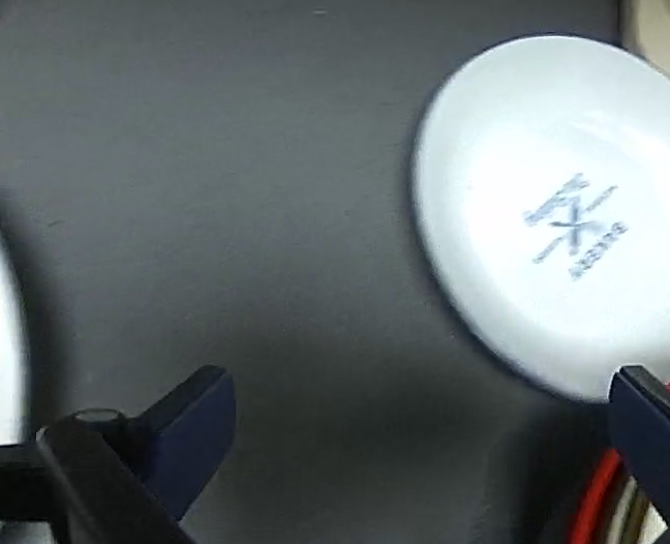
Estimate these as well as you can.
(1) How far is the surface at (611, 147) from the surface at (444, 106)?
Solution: Approximately 9.6cm.
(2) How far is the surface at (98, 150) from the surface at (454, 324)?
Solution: Approximately 16.2cm.
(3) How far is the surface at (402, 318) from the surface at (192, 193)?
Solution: Approximately 9.8cm.
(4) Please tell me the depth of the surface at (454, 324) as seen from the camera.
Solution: Approximately 31.1cm.
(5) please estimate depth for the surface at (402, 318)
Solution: Approximately 30.8cm.
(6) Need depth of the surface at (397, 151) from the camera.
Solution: Approximately 33.2cm.
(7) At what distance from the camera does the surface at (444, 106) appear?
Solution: Approximately 30.5cm.
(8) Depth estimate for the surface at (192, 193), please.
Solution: Approximately 30.7cm.
